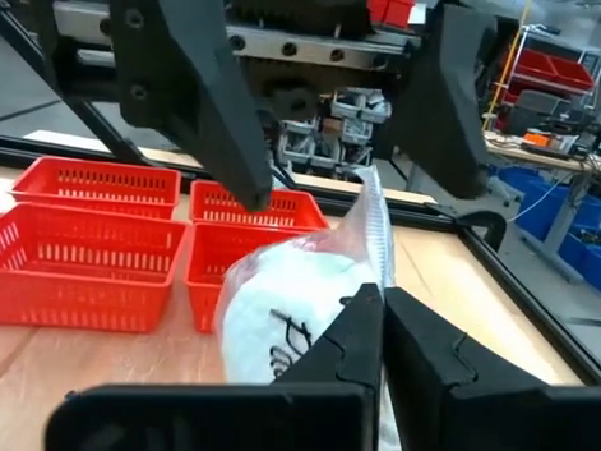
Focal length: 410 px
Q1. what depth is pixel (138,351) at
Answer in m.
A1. 0.331 m

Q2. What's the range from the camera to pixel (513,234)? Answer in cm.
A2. 319.1 cm

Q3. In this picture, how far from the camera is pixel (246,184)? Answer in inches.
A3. 4.2 in

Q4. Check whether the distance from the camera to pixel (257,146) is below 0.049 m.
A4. No

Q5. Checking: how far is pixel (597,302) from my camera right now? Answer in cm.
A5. 237.3 cm

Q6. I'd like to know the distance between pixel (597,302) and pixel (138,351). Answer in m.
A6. 2.859 m

